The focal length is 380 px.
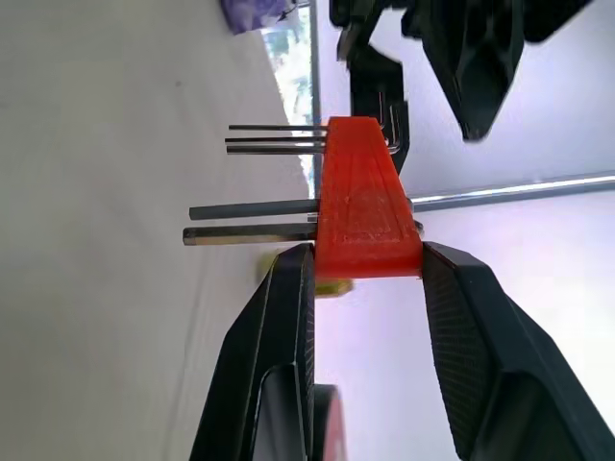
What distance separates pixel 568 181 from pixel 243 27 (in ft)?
2.80

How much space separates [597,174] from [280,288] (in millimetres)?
1111

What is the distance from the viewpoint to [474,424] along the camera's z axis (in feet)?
0.21

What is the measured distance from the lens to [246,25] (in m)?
0.51

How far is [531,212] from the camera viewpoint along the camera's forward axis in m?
0.87

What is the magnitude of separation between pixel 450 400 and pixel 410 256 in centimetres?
3.4

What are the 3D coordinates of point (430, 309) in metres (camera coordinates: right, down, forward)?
(0.029, 0.019, 0.088)

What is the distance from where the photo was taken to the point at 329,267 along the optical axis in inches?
3.80

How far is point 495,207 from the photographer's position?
0.90 meters

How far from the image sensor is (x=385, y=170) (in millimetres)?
120

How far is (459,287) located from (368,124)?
8.2cm

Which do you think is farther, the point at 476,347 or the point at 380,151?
the point at 380,151

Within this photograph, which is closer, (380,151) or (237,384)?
(237,384)

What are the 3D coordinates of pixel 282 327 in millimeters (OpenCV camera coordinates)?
(-4, 17, 67)

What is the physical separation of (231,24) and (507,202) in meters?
0.73

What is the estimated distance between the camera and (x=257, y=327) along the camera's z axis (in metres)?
0.07

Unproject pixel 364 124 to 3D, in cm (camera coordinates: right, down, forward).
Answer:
(2.2, -3.8, 13.8)

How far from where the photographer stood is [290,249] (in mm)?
94

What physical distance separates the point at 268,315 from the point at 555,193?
1.07 meters

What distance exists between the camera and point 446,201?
0.98 meters
